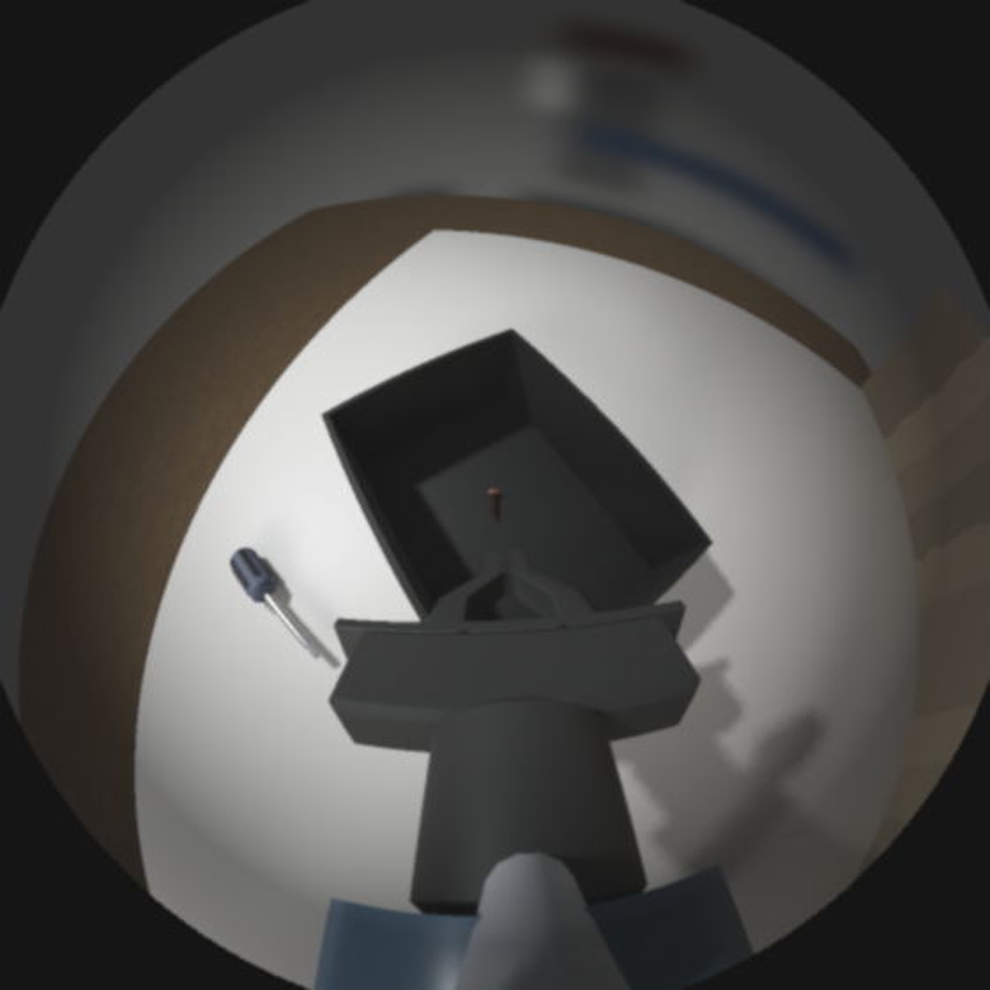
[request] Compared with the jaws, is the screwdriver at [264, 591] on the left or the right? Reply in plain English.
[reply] Measured against the claw, the screwdriver at [264, 591] lies left.
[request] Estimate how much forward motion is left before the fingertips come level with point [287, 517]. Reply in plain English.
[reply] Along the gripper's pointing direction, point [287, 517] lies ahead of the fingertips by 60 millimeters.
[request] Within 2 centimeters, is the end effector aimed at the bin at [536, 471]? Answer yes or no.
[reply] No.
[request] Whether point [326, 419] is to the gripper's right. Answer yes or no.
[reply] No.
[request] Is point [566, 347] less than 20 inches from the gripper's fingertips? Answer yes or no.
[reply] Yes.
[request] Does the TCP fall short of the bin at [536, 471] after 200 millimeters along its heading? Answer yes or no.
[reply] No.
